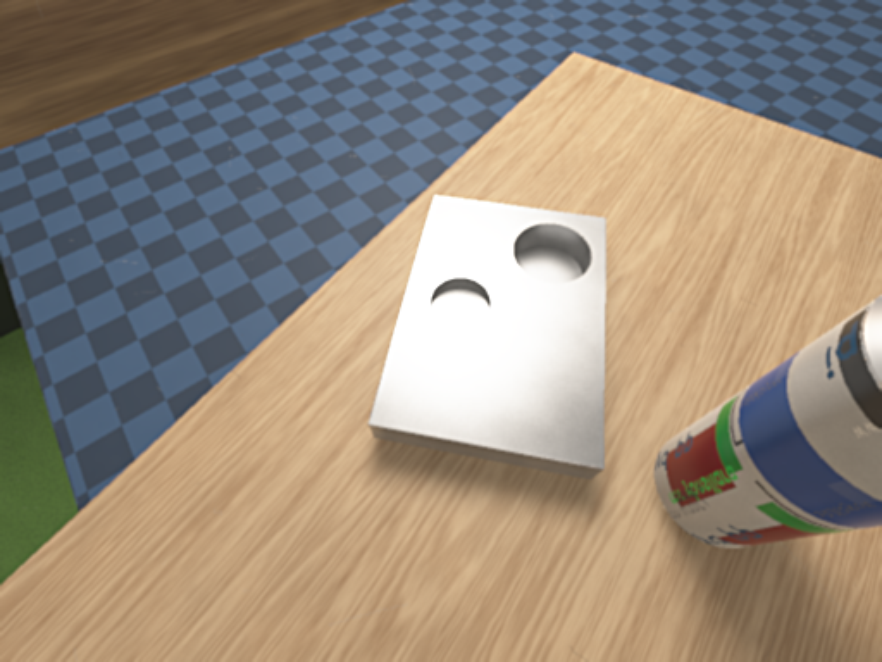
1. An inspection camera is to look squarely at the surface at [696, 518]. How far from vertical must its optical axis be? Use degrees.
90 degrees
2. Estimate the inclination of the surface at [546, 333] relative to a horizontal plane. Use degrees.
0 degrees
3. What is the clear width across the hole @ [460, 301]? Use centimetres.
3.4 cm
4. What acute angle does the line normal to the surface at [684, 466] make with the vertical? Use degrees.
90 degrees
